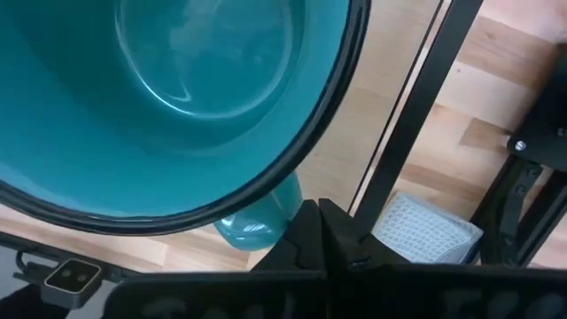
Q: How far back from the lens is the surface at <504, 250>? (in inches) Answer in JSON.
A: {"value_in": 11.3}
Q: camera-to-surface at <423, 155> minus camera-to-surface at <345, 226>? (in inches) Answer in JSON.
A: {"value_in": 9.1}
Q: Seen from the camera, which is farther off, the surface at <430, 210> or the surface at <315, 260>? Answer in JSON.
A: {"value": "surface at <430, 210>"}
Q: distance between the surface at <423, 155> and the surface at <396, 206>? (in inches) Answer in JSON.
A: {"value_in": 2.5}
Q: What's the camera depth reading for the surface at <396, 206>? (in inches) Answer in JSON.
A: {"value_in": 12.5}
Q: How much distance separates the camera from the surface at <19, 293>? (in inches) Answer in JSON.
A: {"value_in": 13.1}
